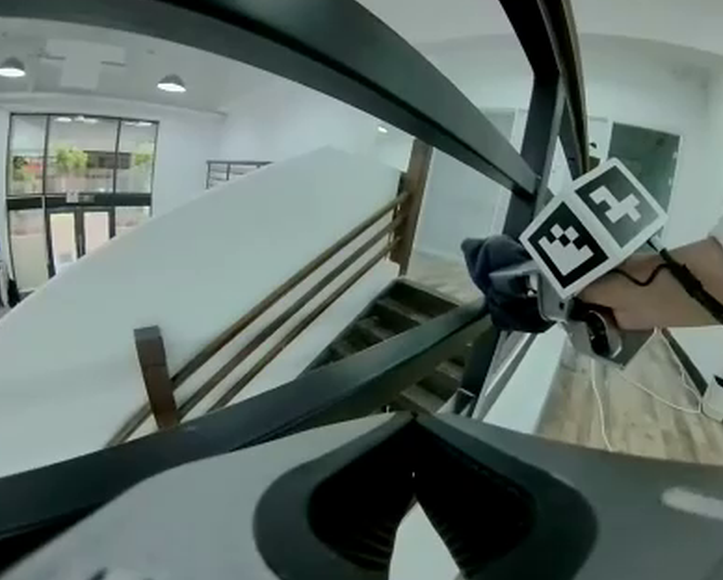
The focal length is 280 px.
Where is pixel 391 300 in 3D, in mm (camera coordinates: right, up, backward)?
(250, -88, -2381)

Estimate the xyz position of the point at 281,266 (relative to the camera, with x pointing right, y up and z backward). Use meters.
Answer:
(-0.504, 0.144, -1.773)

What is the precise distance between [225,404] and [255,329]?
535 millimetres

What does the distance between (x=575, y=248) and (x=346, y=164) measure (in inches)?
75.14

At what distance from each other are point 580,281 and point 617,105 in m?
3.959

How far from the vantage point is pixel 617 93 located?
1986 millimetres

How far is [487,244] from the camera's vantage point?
1.034 feet

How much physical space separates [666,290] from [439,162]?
4526mm

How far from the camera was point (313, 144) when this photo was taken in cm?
355.2

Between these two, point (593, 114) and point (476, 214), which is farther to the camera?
point (476, 214)

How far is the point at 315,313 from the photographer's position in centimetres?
203.4

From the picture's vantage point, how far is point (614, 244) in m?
0.137

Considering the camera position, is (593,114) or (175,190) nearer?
(593,114)

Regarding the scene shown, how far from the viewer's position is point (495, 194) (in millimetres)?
3514

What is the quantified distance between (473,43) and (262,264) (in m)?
2.277

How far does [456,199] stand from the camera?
395.6cm

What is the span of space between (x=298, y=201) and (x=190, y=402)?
137.0cm

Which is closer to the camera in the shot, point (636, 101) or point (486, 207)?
point (636, 101)

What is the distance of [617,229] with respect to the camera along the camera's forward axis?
138 millimetres

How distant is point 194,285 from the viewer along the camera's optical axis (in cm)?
143.8

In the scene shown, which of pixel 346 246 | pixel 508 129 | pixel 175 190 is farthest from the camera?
pixel 175 190

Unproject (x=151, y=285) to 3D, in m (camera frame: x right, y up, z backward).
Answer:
(-1.054, 0.017, -1.287)

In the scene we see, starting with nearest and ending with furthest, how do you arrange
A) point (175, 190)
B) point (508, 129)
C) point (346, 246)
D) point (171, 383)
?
point (171, 383) → point (346, 246) → point (508, 129) → point (175, 190)
